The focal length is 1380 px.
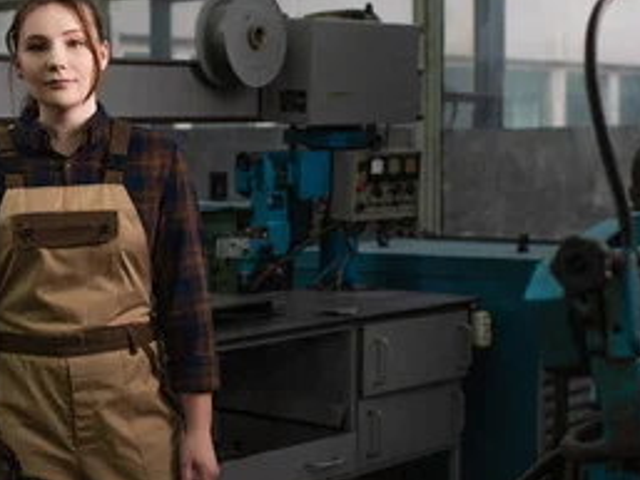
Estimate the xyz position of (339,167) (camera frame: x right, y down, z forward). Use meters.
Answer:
(0.05, -0.18, 3.37)

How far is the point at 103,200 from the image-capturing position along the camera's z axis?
180 cm

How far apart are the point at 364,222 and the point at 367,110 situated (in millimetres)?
275

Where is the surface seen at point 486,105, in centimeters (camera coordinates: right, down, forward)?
(52, -42, 440)

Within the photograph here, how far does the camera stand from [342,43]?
333 centimetres

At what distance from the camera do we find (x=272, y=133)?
4.97 meters

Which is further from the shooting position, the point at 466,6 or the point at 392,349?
the point at 466,6

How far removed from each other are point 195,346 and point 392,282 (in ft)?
6.45

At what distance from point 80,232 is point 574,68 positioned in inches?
111

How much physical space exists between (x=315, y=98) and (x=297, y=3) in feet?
5.76

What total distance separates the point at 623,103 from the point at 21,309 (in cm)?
264

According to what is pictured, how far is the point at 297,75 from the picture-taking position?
128 inches

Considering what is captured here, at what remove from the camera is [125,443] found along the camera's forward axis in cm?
181

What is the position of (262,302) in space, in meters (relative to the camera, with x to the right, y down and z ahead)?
(-0.13, 0.14, 3.19)

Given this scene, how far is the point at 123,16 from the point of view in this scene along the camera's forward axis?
18.0ft

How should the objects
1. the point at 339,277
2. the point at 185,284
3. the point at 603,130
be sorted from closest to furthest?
the point at 603,130 < the point at 185,284 < the point at 339,277

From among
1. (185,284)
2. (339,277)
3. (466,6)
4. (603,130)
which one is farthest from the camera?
(466,6)

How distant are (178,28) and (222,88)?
2.26 m

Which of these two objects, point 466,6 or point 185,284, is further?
point 466,6

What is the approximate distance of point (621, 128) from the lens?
405 centimetres

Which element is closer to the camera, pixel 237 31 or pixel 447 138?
pixel 237 31

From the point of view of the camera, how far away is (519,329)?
3585 millimetres

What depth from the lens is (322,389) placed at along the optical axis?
3.31 meters
